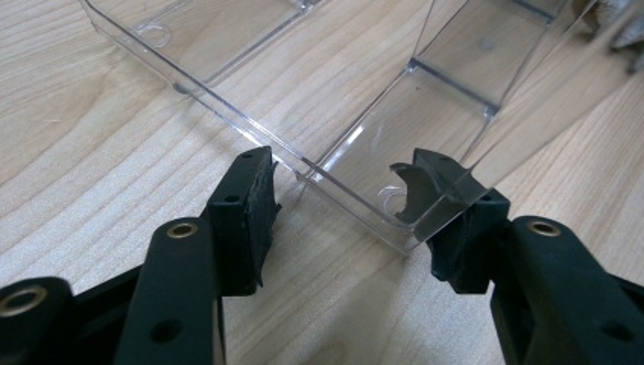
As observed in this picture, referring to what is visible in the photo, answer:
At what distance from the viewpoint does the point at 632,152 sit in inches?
5.33

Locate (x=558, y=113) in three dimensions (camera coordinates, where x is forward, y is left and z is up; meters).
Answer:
(0.136, -0.098, 0.029)

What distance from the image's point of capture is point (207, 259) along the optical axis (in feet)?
0.199

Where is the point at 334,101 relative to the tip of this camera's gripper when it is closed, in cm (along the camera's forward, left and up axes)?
(2.2, 0.5, 3.5)

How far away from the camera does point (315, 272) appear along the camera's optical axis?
0.101m

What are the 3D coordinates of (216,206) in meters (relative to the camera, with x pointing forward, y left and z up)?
(0.071, 0.023, -0.005)

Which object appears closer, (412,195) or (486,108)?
(412,195)

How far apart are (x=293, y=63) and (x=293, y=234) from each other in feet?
0.252

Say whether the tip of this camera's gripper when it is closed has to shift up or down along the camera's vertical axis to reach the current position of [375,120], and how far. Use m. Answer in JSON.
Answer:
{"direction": "up", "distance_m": 0.026}

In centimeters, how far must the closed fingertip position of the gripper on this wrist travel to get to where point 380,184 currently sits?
1.2

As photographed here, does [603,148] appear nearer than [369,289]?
No

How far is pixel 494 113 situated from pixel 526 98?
0.020 meters

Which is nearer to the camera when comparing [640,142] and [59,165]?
[59,165]

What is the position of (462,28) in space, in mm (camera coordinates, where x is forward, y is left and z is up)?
(162, -70, 77)

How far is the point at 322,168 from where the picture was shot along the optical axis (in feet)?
0.388

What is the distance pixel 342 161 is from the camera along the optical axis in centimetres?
12.0

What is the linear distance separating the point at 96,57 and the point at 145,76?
0.023 m

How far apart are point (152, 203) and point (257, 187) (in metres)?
0.047

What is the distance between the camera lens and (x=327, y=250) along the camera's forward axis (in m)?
0.104

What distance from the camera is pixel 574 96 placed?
14.3 centimetres

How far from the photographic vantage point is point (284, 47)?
0.476ft

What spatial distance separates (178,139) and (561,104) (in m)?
0.156

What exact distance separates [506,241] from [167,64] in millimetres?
135

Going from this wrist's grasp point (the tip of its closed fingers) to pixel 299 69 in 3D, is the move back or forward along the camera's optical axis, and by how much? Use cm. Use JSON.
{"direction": "forward", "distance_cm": 2.8}

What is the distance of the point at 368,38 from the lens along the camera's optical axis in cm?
15.3
